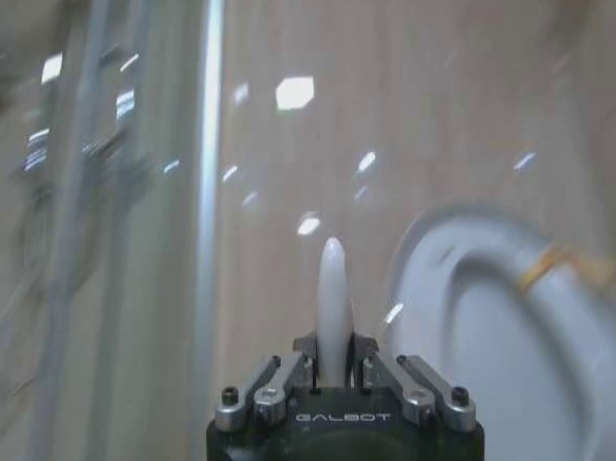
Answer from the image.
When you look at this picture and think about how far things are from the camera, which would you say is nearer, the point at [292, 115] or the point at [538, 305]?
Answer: the point at [538, 305]
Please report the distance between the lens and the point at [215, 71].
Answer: ~110.3 cm
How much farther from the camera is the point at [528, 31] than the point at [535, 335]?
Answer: ~48.6 cm
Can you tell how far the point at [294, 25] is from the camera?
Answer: ~113.8 cm
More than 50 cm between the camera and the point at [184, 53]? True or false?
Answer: true
